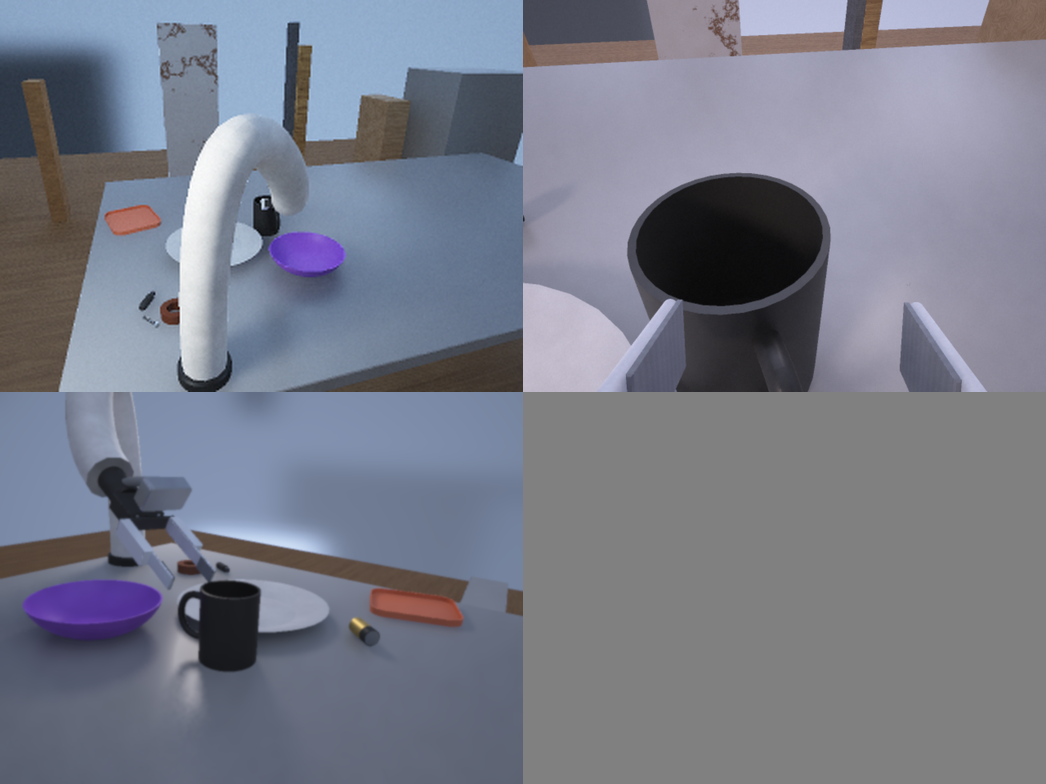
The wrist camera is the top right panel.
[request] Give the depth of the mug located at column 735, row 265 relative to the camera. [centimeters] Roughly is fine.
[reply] About 20 centimeters.
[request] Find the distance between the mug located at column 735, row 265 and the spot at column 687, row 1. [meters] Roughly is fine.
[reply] About 1.50 meters.
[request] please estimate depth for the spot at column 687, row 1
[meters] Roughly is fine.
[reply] About 1.42 meters.
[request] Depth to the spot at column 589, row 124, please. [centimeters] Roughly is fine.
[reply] About 41 centimeters.
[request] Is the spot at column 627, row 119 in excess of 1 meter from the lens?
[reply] No.
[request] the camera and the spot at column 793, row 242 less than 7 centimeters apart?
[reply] No.
